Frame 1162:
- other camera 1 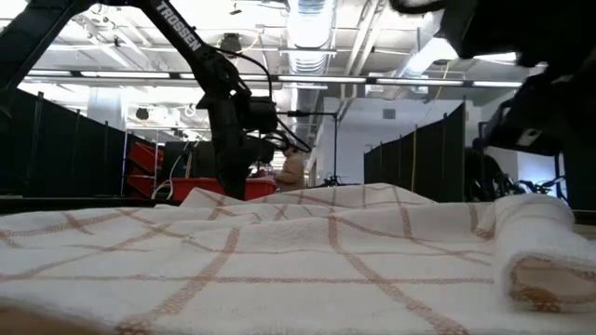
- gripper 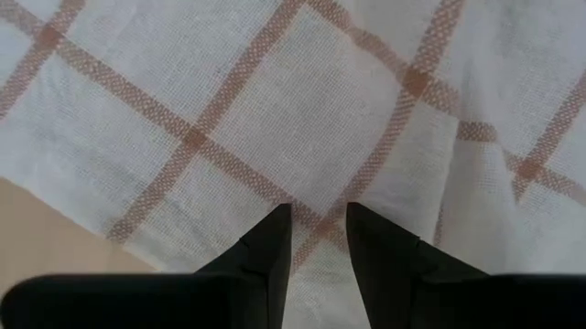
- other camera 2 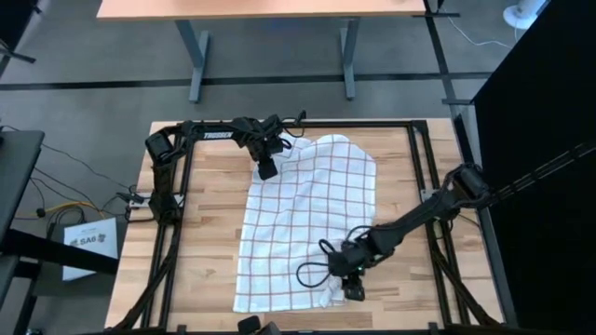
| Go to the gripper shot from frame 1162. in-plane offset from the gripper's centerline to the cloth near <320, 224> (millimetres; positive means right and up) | [-1, -3] |
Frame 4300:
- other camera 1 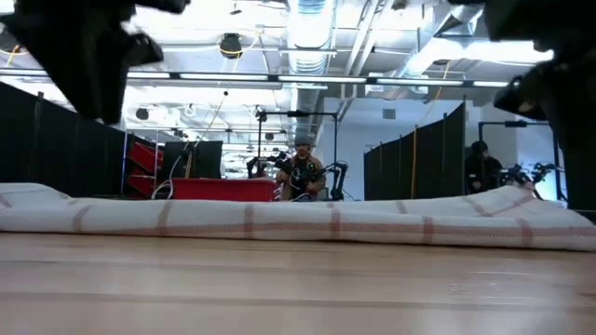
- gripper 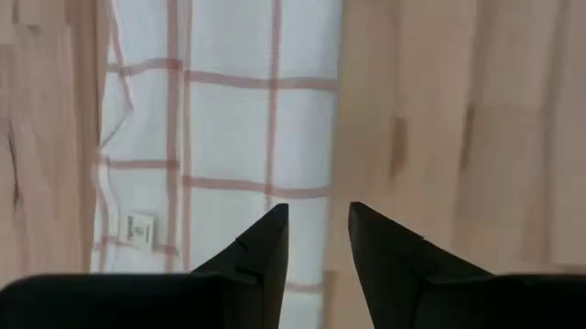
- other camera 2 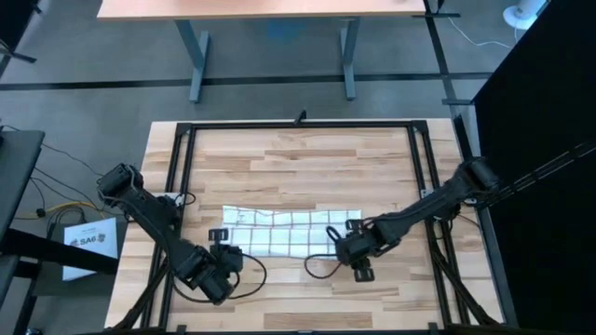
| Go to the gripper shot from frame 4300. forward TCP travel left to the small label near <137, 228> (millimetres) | 94 |
